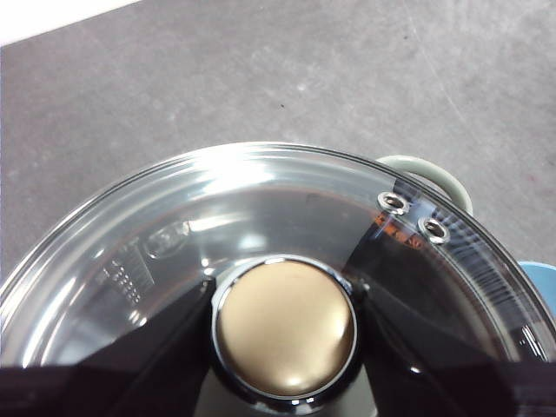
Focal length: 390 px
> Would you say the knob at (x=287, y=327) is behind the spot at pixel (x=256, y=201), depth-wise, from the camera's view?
No
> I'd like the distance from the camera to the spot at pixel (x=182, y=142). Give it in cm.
40.2
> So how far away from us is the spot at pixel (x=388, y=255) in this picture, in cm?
20.7
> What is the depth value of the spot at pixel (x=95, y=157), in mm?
384
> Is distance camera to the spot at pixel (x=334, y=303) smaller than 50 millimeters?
No
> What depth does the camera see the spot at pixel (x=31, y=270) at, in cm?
17.3
